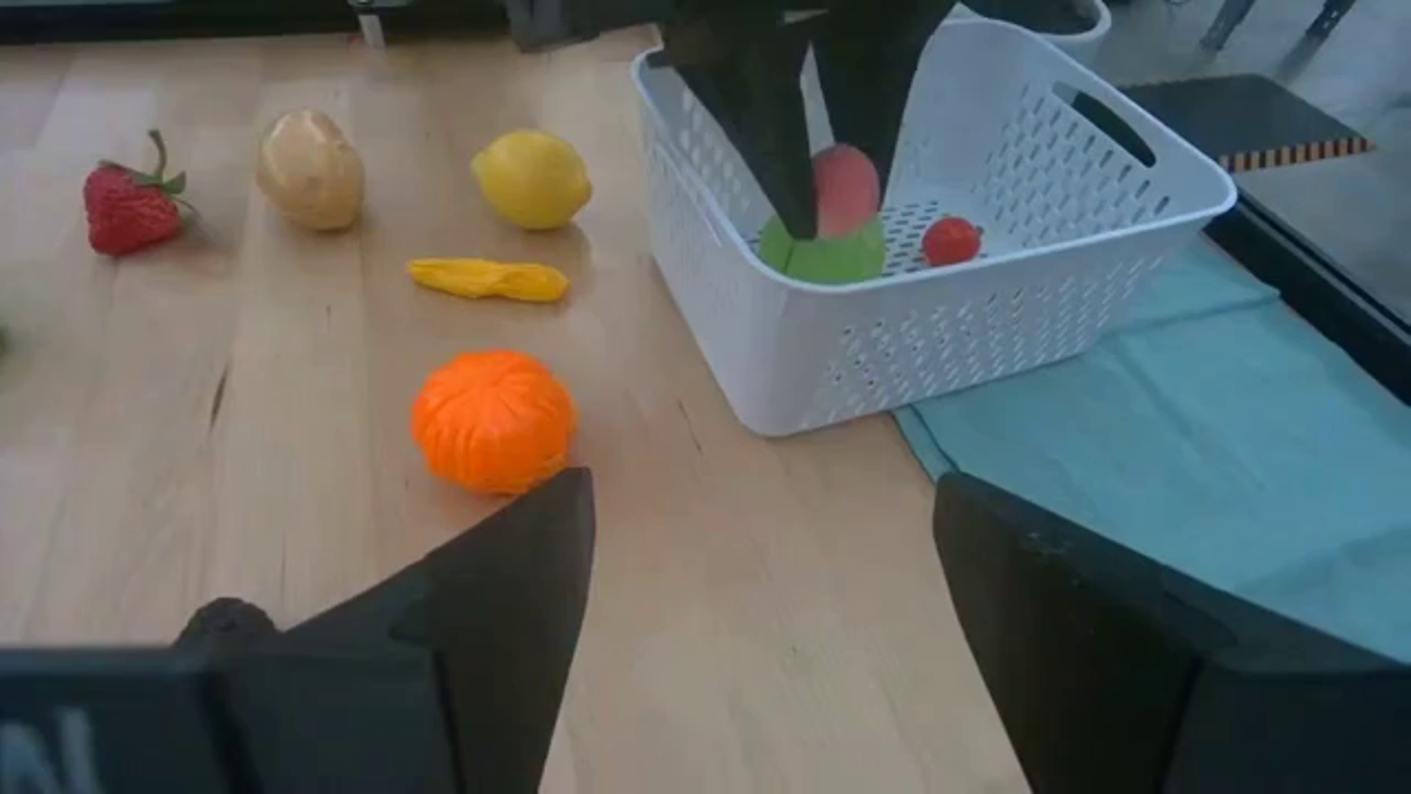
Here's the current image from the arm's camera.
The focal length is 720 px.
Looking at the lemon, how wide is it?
It measures about 1.9 inches.
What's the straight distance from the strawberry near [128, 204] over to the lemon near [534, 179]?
Best guess: 6.4 inches.
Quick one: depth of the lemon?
12.3 inches.
